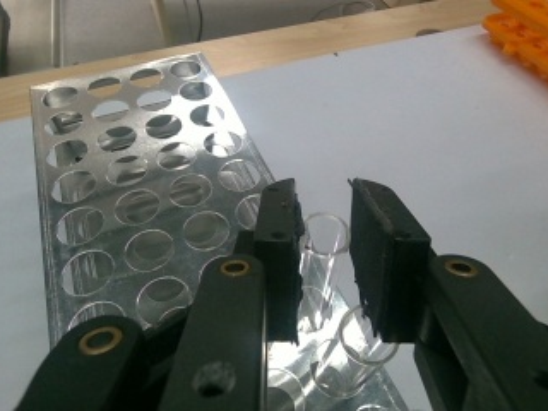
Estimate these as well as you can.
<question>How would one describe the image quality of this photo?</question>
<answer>The image is somewhat soft and grainy, with bright reflections on the shiny surfaces.</answer>
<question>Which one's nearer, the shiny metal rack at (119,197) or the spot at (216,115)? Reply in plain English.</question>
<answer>In the comparison between the shiny metal rack at (119,197) and the spot at (216,115), the closer to the camera is the shiny metal rack at (119,197).</answer>
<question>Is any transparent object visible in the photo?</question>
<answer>Yes, there is.</answer>
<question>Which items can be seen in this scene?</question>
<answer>The scene contains black gripper fingers, a metal rack with round holes, clear tubes, a white work surface with a wooden edge, and part of an orange object.</answer>
